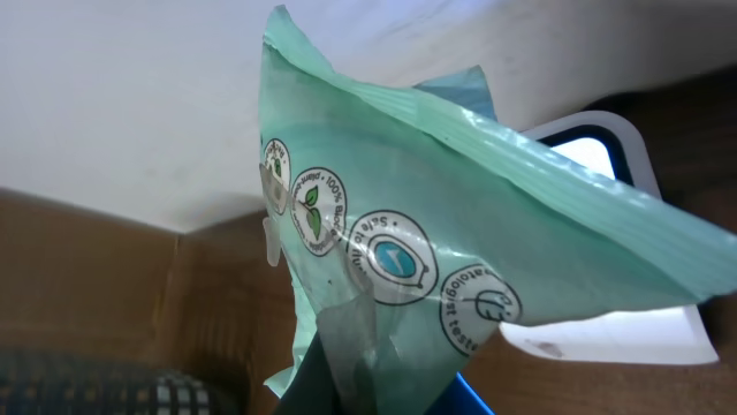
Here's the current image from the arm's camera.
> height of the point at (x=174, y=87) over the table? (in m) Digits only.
0.208
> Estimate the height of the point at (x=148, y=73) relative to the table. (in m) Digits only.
0.228
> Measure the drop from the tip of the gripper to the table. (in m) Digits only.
0.190
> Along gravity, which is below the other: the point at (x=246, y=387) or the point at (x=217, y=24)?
point at (x=246, y=387)
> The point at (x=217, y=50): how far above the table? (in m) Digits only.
0.204
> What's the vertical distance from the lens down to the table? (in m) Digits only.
0.262
